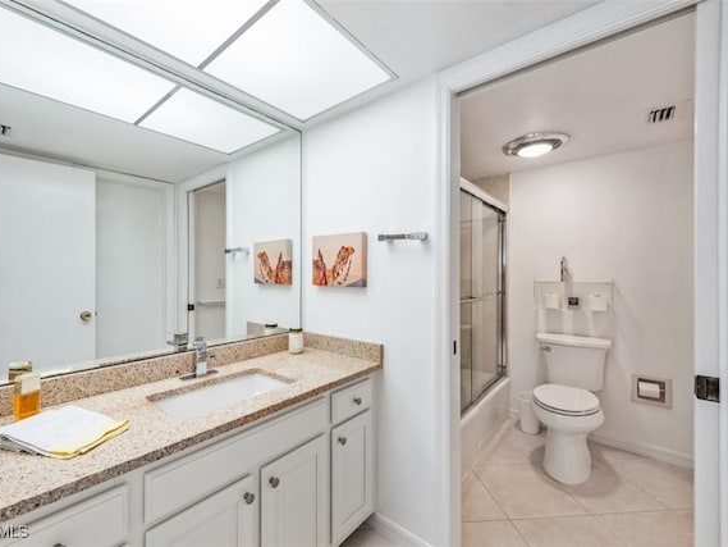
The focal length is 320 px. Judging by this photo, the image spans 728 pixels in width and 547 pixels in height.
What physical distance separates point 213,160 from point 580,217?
282 centimetres

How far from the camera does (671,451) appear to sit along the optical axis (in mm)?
2422

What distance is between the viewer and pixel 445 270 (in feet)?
4.82

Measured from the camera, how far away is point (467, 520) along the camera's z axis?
181 cm

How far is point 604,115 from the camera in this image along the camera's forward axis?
199 cm

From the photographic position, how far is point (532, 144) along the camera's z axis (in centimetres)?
230

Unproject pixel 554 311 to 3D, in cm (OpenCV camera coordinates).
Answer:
(165, 34, 286)

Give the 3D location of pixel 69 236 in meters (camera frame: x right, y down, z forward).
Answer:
(-1.17, -0.15, 1.21)

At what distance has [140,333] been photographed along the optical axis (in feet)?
4.55

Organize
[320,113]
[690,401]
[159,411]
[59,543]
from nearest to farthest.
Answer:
1. [59,543]
2. [159,411]
3. [320,113]
4. [690,401]

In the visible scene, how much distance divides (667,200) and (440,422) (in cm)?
241

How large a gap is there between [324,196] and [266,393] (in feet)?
3.79

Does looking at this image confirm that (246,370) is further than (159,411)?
Yes

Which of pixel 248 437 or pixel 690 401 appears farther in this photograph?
pixel 690 401

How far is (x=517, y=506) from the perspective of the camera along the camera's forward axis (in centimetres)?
193

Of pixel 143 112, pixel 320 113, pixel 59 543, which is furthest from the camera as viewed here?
pixel 320 113

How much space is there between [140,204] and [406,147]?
1279 millimetres

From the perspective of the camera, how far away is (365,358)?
1721 mm

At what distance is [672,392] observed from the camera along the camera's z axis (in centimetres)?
242

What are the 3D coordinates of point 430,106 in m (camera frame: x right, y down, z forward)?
(0.31, -0.78, 1.53)

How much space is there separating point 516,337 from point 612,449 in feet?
3.42

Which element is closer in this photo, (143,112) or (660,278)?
(143,112)

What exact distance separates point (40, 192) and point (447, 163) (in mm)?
1627
